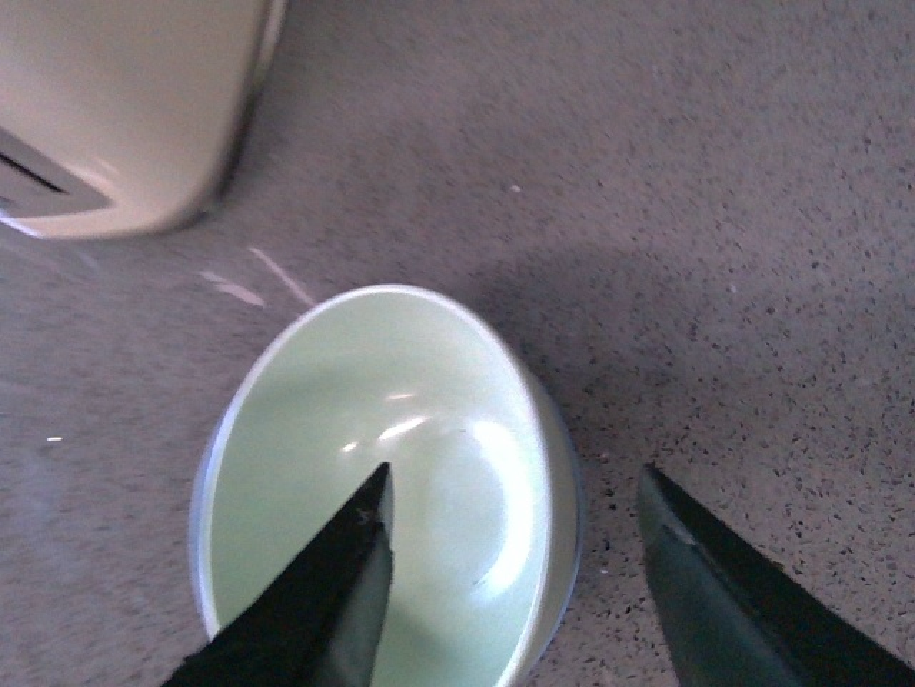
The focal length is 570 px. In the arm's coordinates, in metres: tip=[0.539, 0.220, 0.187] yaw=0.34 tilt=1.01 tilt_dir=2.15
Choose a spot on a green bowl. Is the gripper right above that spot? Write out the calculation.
Green bowl: pixel (392, 375)
Spot straight below the gripper: (599, 553)
Error right in the picture ≈ -0.074 m
Error up in the picture ≈ 0.067 m
Picture right, in the arm's axes = (cos(yaw), sin(yaw)) = (cos(0.34), sin(0.34)) = (0.943, 0.333)
Picture up, in the arm's axes = (-sin(yaw), cos(yaw)) = (-0.333, 0.943)
Move = error right * picture right + error up * picture up = -0.074 * (0.943, 0.333) + 0.067 * (-0.333, 0.943) = (-0.092, 0.039) m
New position = tip + move = (0.539, 0.220) + (-0.092, 0.039) = (0.447, 0.259) m
Distance to move = sqrt((-0.092)^2 + 0.039^2) = 0.100 m
Lined up (within 0.02 m)? 0.100 >= 0.02, so no
